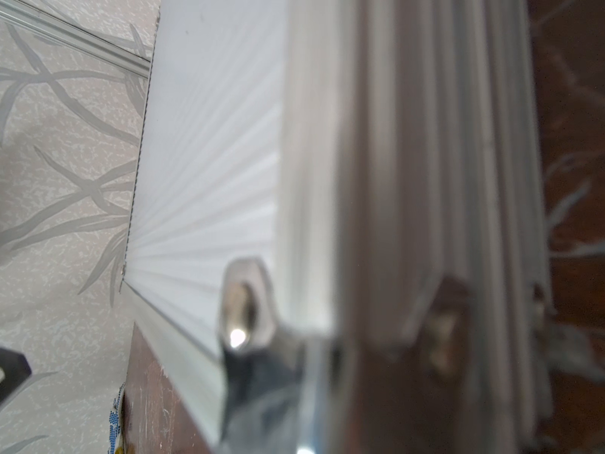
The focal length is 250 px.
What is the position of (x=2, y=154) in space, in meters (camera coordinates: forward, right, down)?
(0.467, -0.593, -0.133)

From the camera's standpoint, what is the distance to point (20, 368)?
0.150 m

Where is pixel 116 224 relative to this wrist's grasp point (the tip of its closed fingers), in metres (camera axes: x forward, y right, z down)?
(0.490, -0.442, -0.055)

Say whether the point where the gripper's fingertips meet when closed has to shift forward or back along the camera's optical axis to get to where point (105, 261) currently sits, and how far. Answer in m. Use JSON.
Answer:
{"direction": "forward", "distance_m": 0.479}

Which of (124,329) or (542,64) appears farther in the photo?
(124,329)

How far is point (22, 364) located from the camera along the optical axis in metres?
0.151

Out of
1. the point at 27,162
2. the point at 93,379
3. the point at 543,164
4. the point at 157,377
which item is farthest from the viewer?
the point at 93,379

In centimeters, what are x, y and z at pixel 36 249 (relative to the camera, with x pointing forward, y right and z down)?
(50.1, -55.9, 4.5)

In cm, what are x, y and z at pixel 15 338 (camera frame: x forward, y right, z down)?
(48.4, -58.8, 21.3)

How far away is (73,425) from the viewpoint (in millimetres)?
545

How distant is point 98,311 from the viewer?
569 mm

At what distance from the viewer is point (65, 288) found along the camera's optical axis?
0.531 metres

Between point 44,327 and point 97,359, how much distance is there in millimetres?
127

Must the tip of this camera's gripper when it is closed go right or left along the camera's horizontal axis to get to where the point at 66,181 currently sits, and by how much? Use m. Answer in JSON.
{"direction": "left", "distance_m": 0.513}

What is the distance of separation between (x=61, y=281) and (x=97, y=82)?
42.5cm

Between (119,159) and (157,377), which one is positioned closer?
(157,377)

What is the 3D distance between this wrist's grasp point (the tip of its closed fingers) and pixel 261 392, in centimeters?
5.5

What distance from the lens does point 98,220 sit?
56.4 cm

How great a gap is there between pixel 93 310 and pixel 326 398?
28.76 inches

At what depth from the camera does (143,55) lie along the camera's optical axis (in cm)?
57.3

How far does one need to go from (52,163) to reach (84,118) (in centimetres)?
11.3

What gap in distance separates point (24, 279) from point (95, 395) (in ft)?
0.967

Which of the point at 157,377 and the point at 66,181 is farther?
the point at 66,181

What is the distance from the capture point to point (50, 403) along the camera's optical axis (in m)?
0.521

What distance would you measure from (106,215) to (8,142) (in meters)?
0.207

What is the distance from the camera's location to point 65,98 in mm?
523

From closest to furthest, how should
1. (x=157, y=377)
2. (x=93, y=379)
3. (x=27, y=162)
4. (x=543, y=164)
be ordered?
(x=543, y=164) < (x=157, y=377) < (x=27, y=162) < (x=93, y=379)
